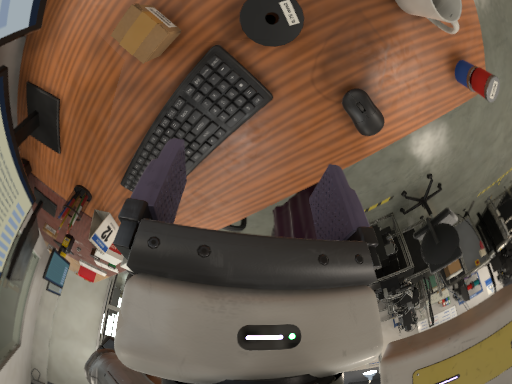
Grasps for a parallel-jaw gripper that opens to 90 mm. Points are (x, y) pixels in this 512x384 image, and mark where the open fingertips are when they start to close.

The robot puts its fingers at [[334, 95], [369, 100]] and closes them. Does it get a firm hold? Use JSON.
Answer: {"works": false, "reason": "finger_hits_object"}

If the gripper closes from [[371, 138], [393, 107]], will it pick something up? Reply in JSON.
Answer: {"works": false, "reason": "slips"}

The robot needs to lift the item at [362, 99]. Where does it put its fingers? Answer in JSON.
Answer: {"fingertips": [[345, 122], [376, 99]]}

